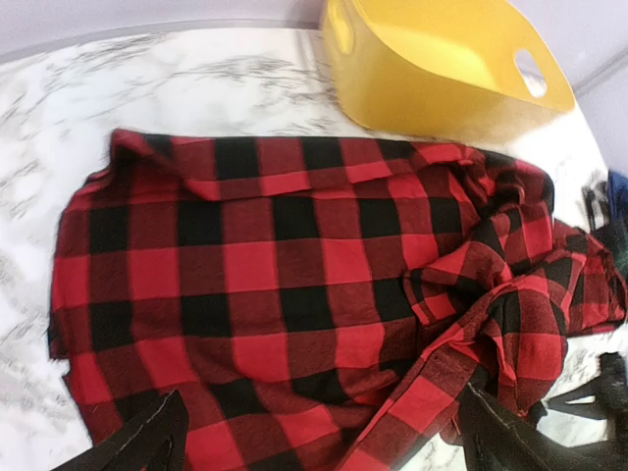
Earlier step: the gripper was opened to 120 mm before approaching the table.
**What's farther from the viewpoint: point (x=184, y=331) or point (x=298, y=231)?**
point (x=298, y=231)

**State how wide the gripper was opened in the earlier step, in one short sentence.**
The gripper was opened to 120 mm.

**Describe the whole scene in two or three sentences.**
A red and black checked cloth item lies partly spread out and partly bunched up on a white, grey-veined marble-look surface. A yellow container with cut-out handles stands behind it. Dark parts that look like the gripper show along the bottom and right edges.

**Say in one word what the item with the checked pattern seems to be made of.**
Fabric

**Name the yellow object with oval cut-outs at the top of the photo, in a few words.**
A plastic bin or basket

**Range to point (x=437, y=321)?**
28.4 cm

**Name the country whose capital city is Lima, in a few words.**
Peru

